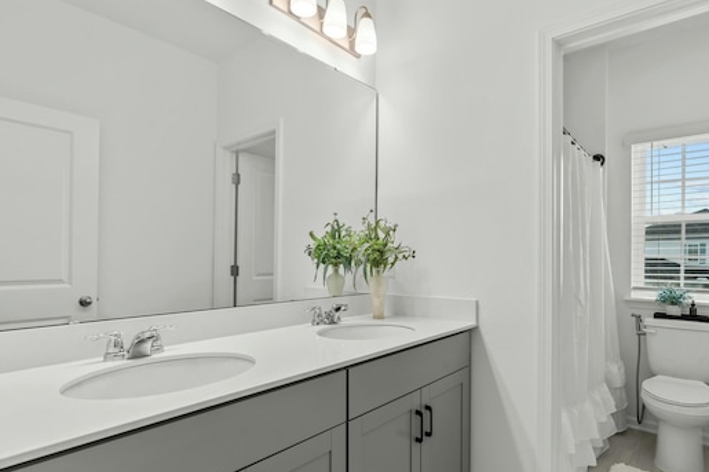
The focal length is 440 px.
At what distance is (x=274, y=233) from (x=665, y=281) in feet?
8.81

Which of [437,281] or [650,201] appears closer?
[437,281]

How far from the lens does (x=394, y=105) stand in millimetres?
2181

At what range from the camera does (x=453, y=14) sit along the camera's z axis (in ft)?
6.51

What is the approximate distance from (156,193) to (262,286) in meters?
0.52

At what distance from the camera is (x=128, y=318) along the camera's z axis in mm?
1359

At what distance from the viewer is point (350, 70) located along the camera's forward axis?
2167 mm

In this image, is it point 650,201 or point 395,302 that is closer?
point 395,302

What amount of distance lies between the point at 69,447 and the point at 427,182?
1.64 meters

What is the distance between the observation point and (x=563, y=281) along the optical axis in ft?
6.73

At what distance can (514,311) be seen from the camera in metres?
1.74

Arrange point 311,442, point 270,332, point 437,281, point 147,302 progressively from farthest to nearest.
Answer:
point 437,281 → point 270,332 → point 147,302 → point 311,442

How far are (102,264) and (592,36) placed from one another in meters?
1.85

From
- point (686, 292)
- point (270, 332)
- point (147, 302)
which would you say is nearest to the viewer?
point (147, 302)

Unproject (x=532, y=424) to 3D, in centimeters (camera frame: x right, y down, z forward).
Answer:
(70, 74, 168)

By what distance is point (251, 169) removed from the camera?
173 cm

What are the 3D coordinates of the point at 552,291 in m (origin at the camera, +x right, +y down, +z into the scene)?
(0.76, 0.21, 1.66)

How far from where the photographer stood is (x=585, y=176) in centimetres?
252

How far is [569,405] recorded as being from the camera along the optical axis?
2085 mm

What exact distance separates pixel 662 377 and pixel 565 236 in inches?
50.1

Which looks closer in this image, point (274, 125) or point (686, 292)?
point (274, 125)

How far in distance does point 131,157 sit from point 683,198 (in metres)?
3.22

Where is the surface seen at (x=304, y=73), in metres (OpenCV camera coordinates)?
(-0.21, -0.70, 1.96)
